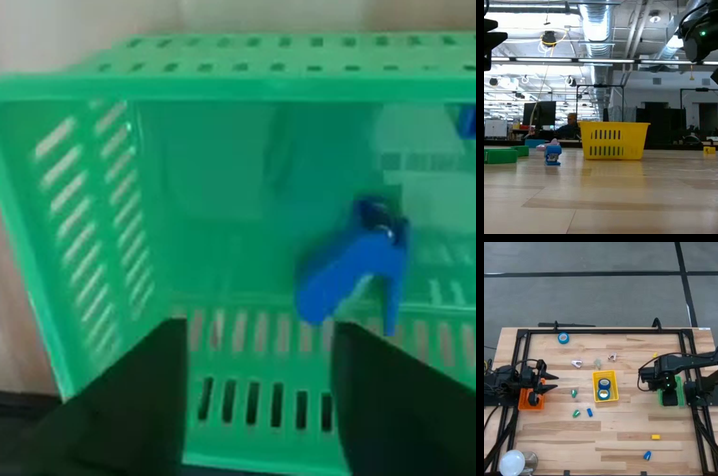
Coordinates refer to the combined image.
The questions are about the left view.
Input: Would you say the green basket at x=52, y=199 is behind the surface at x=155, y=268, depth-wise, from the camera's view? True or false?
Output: False.
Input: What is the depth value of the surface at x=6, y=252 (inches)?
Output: The surface at x=6, y=252 has a depth from the camera of 7.9 in.
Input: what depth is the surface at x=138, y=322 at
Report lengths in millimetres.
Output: The surface at x=138, y=322 has a depth from the camera of 183 mm.
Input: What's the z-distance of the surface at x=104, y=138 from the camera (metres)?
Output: In camera coordinates, the surface at x=104, y=138 has a depth of 0.150 m.
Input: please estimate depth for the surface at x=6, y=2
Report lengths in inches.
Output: The distance between the lens and the surface at x=6, y=2 is 5.9 in.
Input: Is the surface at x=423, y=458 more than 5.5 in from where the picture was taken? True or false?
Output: False.
